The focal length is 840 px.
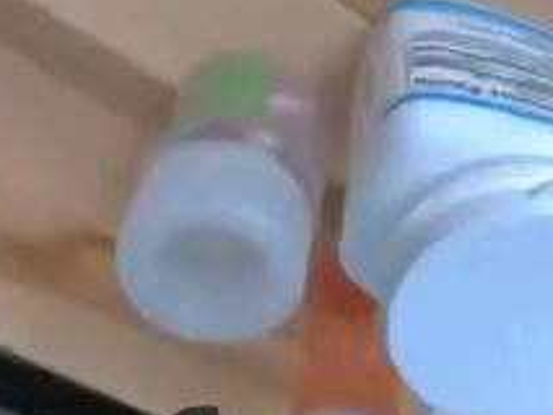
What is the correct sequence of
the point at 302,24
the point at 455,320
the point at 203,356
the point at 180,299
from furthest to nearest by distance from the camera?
the point at 203,356, the point at 302,24, the point at 180,299, the point at 455,320

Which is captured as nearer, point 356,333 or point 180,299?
point 180,299

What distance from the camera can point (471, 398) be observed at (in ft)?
0.419

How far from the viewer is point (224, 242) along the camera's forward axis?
155 millimetres

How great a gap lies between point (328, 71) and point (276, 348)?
3.20 inches

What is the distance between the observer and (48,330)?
0.236 meters

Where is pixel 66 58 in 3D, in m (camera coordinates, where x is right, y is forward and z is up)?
(-0.044, 0.195, 0.031)

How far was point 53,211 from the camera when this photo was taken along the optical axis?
216 millimetres

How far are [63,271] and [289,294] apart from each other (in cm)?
8.5

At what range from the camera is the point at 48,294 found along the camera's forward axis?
230mm

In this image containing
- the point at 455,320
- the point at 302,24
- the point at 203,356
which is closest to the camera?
the point at 455,320

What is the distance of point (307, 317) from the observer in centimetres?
21.6

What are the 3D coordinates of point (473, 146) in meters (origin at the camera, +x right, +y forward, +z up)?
(0.030, 0.128, 0.009)

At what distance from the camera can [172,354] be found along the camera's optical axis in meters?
0.236

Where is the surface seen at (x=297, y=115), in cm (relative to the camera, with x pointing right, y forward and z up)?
(0.5, 18.4, 1.9)

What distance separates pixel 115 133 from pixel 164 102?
0.014 metres

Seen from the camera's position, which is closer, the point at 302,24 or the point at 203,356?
the point at 302,24

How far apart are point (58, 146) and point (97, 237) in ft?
0.083

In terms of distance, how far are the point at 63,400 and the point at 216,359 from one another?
4.7cm

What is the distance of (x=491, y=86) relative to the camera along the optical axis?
0.137m

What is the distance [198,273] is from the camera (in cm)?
16.0

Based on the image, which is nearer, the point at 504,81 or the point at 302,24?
the point at 504,81

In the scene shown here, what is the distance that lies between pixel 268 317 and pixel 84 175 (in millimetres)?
68
